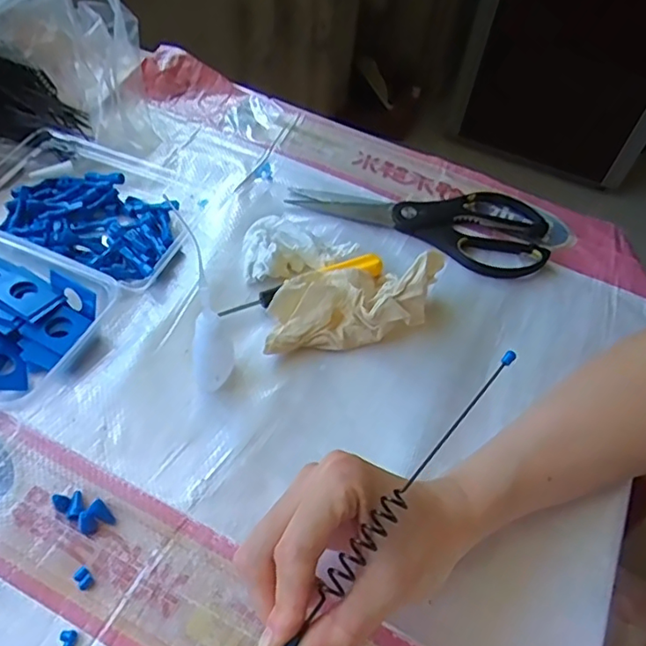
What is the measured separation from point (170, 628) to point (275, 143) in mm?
421

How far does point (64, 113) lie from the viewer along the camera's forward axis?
0.513m

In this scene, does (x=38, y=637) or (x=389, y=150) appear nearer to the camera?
(x=38, y=637)

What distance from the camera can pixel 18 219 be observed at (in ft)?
1.498

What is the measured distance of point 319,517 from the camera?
256 millimetres

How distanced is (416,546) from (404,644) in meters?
0.075

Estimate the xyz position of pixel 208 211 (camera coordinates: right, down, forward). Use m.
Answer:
(-0.099, -0.096, 0.495)

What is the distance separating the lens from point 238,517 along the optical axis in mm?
339

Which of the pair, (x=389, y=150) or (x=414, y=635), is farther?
(x=389, y=150)

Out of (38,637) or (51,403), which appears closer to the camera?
(38,637)

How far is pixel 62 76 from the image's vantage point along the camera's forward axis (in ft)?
1.767

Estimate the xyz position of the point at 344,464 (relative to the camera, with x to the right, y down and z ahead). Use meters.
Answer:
(0.010, 0.067, 0.271)

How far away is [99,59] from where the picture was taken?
0.529m

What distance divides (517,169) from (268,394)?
183.1 cm

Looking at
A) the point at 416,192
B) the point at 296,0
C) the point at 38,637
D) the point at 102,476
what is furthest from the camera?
the point at 296,0

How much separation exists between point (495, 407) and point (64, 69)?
486mm

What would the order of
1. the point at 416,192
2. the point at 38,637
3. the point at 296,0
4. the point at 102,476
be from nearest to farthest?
the point at 38,637
the point at 102,476
the point at 416,192
the point at 296,0

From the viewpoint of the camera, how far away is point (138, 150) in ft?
1.667

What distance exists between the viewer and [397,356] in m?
0.415

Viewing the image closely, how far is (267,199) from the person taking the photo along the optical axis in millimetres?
500

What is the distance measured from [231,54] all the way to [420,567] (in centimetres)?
147.4

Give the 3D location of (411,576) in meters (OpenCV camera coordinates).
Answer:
(0.041, 0.117, 0.263)
